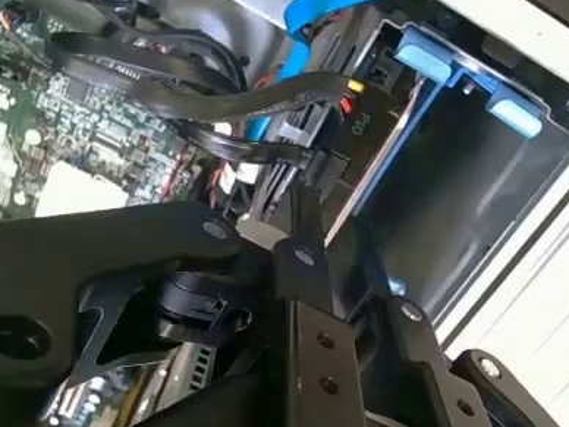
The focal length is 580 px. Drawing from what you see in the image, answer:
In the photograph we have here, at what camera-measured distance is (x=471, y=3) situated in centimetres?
14.9

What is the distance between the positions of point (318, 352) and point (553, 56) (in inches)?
4.35

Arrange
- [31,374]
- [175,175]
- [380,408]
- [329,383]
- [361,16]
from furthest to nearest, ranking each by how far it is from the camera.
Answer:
[175,175] → [361,16] → [380,408] → [329,383] → [31,374]

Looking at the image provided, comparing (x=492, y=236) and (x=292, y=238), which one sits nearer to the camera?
(x=292, y=238)

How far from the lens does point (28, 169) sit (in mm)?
343

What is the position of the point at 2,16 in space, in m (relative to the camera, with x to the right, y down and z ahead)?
(-0.139, -0.096, 0.294)

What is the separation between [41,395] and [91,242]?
3.0 cm

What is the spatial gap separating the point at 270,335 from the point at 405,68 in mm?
109

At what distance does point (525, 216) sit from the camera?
0.581 ft

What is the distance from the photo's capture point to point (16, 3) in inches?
11.91

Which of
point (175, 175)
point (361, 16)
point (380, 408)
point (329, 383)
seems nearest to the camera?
point (329, 383)

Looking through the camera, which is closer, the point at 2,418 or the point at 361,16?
the point at 2,418

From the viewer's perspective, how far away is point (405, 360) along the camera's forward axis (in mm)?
110

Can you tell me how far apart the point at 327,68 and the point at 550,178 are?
8.1 centimetres

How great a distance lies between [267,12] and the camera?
8.77 inches

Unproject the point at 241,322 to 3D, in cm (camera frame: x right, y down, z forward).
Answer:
(-0.9, 2.2, 11.6)

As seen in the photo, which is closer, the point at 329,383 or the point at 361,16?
the point at 329,383

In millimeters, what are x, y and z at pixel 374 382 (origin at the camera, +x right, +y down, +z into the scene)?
(18, 34, 116)

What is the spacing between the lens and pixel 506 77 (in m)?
0.170

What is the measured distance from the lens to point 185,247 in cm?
10.4

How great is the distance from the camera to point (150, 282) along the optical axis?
3.95 inches

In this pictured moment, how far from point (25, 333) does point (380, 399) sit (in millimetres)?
67
